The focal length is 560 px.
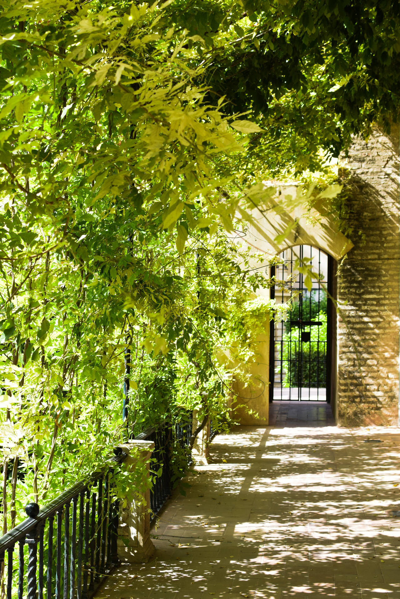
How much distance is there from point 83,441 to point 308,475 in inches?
164

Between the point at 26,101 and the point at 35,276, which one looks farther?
the point at 35,276

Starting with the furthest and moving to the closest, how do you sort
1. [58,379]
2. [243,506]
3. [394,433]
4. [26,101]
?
1. [394,433]
2. [243,506]
3. [58,379]
4. [26,101]

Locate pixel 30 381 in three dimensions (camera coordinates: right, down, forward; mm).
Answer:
(-870, 418, 2887)

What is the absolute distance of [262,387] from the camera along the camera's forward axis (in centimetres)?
962

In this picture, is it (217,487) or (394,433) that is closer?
(217,487)

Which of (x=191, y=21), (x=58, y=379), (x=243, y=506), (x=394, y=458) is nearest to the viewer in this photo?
(x=58, y=379)

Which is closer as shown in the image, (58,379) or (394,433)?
(58,379)

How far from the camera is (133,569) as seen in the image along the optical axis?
420 cm

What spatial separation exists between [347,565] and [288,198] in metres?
3.83

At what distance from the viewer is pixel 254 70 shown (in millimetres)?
4957

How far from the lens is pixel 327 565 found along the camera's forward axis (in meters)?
4.21

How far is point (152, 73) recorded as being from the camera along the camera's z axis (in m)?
1.36

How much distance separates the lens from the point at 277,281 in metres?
8.31

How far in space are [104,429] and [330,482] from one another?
3.75m

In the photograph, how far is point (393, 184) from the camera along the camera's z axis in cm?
988

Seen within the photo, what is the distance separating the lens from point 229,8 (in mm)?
4570

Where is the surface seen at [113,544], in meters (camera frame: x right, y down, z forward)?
(-0.66, 1.87, 4.30)

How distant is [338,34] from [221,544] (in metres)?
4.09

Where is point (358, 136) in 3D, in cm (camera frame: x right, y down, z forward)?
(280, -287, 993)

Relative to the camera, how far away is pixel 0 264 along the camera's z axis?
2.21 metres

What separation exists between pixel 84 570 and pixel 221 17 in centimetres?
386

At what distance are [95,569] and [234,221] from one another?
449 cm
